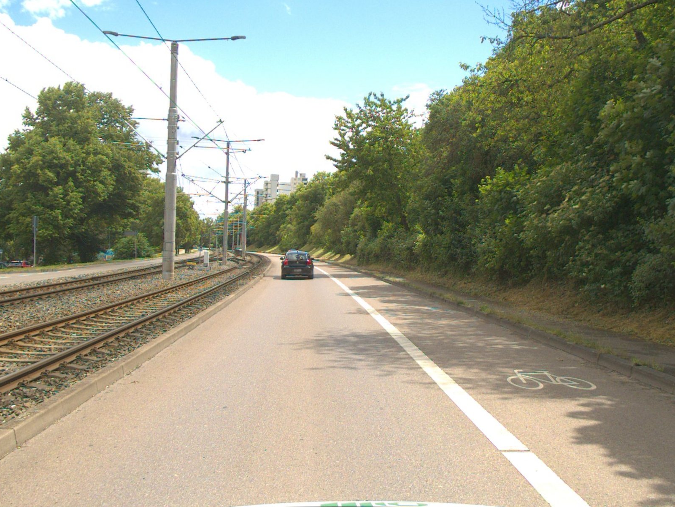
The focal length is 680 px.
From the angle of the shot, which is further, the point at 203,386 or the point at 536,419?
the point at 203,386

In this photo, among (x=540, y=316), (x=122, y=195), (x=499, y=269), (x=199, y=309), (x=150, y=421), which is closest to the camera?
(x=150, y=421)

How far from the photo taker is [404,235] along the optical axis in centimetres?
4335

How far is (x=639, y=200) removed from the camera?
1310 cm

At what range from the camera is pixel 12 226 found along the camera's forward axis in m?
47.4

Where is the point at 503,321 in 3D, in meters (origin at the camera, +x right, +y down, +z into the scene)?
(3.56, 1.39, 14.57)

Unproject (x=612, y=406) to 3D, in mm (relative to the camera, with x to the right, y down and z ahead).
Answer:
(2814, 1493, 6977)

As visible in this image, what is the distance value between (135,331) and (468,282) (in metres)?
14.9

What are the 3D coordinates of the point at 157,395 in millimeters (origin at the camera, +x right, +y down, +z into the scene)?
(-1923, 1442, 7281)

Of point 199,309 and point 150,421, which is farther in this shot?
point 199,309

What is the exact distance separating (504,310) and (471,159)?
1059cm

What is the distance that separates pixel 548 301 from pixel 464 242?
29.6 feet

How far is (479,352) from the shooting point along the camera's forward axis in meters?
10.7

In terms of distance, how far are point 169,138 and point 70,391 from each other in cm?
2628

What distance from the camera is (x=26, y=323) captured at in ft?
44.6

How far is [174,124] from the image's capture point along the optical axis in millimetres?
31672

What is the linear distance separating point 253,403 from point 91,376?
2109mm

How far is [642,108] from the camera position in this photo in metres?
12.7

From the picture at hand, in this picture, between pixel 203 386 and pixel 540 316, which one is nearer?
pixel 203 386

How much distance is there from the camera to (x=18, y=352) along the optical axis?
10328mm

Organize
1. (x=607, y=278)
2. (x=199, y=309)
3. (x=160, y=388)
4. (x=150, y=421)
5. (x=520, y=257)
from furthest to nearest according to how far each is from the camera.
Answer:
(x=520, y=257) → (x=199, y=309) → (x=607, y=278) → (x=160, y=388) → (x=150, y=421)

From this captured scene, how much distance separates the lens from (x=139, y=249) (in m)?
80.0

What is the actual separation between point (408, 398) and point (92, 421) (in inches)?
125
